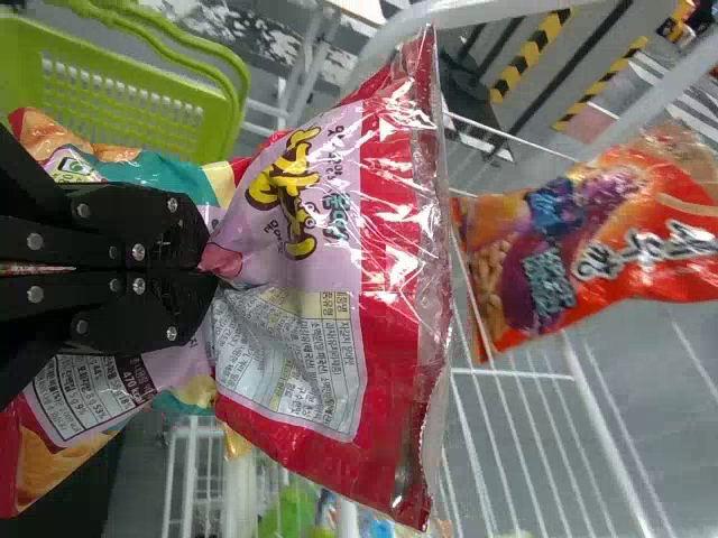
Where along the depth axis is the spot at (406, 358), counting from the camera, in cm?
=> 13.6cm from the camera.
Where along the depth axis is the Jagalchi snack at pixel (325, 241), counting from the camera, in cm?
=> 14.0cm from the camera.
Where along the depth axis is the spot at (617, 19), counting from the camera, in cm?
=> 280.6cm from the camera.
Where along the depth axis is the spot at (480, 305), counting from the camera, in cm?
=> 39.2cm from the camera.
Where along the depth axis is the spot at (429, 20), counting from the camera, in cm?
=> 29.5cm from the camera.
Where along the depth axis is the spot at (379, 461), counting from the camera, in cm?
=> 13.7cm from the camera.
